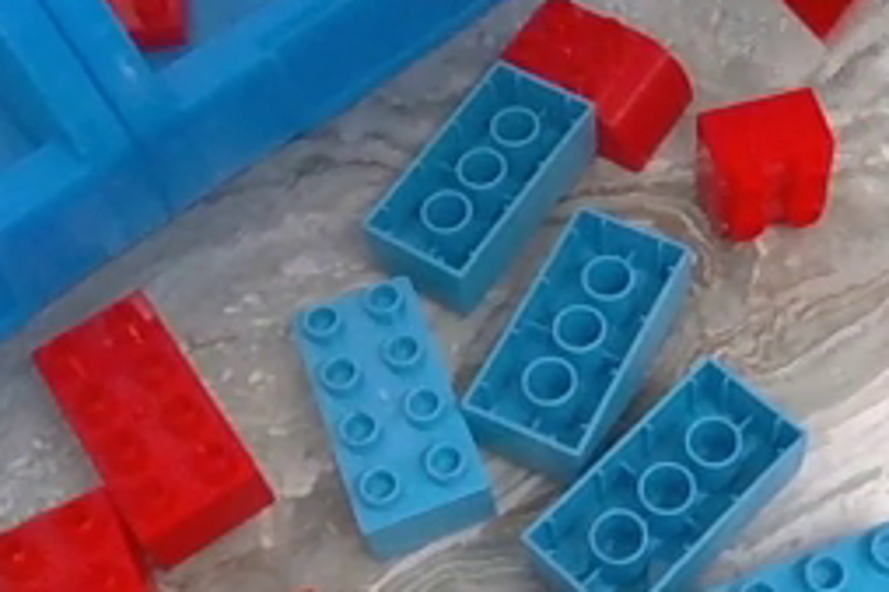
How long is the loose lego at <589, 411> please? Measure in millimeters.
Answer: 67 mm
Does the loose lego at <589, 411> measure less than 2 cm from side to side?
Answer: no
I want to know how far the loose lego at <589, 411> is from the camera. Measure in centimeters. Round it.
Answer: 33 cm
